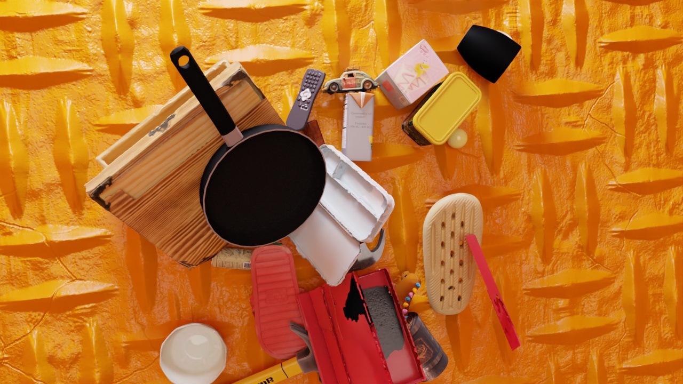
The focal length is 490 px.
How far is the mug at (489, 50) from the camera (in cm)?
95.2
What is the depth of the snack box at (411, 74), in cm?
91.6
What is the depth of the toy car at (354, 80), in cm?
92.2
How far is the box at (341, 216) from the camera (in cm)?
85.4
